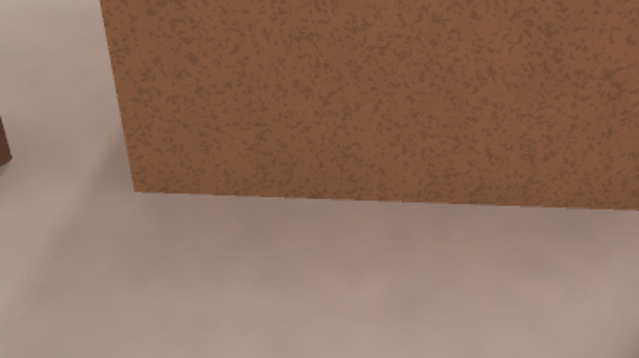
Which of these two is further from the camera: the surface at (565, 94), the surface at (4, 99)?
Answer: the surface at (4, 99)
How far does the surface at (463, 244) lie from the point of view of this shot?
Answer: around 470 mm
camera to the surface at (522, 82) distance pls
Answer: around 446 mm
Need to know the nearer one: the surface at (606, 6) or the surface at (385, 170).
Answer: the surface at (606, 6)
For this image, determine the depth of the surface at (529, 115).
Answer: around 457 mm
Taking depth into account, what's the distance between the surface at (529, 115) and the surface at (565, 94)?
Answer: around 19 mm
